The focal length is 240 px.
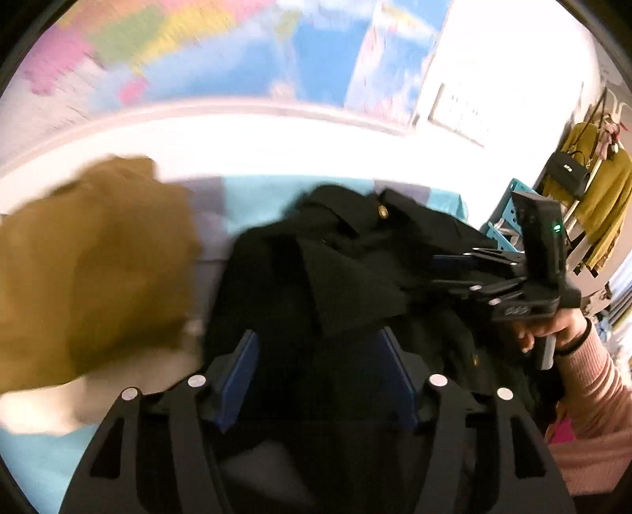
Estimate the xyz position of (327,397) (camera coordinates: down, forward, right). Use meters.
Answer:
(0.088, 0.157, 0.010)

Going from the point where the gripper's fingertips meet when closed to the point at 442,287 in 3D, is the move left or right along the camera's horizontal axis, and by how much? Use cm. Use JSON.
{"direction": "right", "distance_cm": 12.0}

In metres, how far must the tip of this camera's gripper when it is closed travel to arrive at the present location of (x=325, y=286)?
0.074

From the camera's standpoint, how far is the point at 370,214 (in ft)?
0.970

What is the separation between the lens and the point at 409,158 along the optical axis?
394 mm

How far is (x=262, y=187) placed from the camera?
0.318m

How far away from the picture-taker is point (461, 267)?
246mm

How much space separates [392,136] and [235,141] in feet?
0.823

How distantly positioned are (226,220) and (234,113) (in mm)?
144

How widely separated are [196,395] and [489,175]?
77.0 centimetres

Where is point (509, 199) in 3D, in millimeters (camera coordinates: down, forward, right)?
(-255, 620, 685)

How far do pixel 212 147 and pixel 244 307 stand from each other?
210 millimetres

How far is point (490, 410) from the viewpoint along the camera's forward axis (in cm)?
5.1

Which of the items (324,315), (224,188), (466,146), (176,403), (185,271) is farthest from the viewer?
(466,146)

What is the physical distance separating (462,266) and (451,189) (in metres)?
0.368

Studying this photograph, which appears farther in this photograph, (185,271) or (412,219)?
(412,219)

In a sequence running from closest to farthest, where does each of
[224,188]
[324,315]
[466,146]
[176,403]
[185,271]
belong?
[176,403], [185,271], [324,315], [224,188], [466,146]

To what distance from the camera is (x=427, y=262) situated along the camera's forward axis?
29.1 centimetres

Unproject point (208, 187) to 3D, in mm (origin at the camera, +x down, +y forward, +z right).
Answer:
(-112, 287, -137)

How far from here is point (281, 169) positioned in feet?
1.071

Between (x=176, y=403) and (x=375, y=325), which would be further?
(x=375, y=325)

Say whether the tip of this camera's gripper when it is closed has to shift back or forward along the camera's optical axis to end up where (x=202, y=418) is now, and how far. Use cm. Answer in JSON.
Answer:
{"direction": "back", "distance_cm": 7.5}

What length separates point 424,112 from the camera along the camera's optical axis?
0.322 meters

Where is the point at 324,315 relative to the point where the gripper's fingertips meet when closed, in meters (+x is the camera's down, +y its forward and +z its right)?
(-0.002, 0.059, 0.009)

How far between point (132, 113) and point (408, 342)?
0.391 m

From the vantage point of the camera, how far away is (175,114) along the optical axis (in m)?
0.205
